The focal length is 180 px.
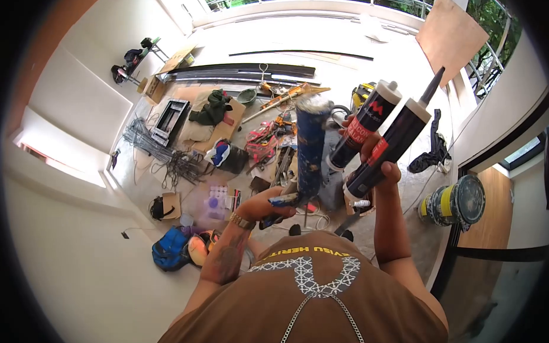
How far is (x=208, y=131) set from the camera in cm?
159.0

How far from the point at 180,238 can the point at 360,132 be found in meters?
1.751

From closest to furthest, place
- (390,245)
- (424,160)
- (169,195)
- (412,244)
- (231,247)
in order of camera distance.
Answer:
(390,245), (231,247), (412,244), (424,160), (169,195)

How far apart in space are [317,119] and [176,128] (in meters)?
2.299

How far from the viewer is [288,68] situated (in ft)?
6.506

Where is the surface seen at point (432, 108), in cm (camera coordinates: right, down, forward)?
(181.8, -72.9, 139.8)

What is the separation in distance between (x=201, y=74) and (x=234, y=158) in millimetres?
1895

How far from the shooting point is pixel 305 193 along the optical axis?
1.279ft

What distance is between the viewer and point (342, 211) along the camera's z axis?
1.312 metres

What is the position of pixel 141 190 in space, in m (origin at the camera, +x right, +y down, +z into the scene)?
(-1.869, 0.272, 2.028)

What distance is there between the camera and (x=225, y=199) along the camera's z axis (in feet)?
4.535

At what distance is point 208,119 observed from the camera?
159.2 centimetres

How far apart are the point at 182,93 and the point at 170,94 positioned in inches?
16.14

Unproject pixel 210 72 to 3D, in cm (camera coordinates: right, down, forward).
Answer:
(-102.7, -154.9, 243.5)

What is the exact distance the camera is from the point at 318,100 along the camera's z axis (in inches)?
62.60

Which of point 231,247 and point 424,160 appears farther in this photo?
point 424,160

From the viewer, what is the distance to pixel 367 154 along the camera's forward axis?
0.280m

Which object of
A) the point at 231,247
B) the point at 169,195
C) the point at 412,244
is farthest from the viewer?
the point at 169,195

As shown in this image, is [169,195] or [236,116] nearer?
[236,116]

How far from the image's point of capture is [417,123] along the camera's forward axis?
0.197 metres

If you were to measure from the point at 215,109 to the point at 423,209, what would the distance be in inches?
77.98

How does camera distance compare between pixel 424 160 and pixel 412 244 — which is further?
pixel 424 160

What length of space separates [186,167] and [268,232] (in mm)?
1236
